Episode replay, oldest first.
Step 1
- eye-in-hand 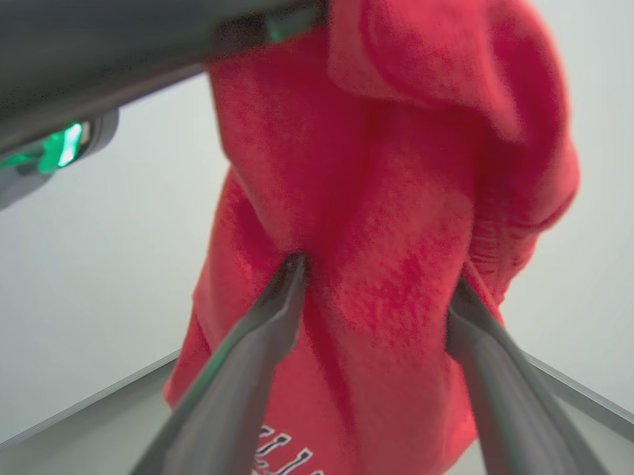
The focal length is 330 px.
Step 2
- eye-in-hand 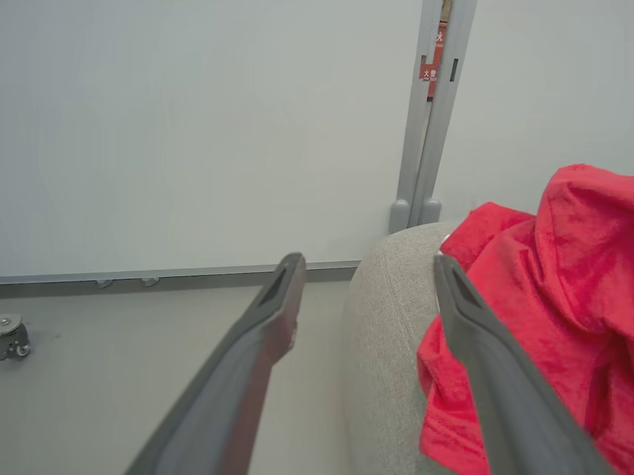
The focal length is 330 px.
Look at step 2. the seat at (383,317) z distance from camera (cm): 31.1
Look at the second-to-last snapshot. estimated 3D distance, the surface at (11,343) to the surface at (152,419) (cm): 26.3
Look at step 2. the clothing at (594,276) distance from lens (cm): 16.0
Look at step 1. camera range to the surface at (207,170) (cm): 53.1
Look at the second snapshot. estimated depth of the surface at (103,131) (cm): 55.4
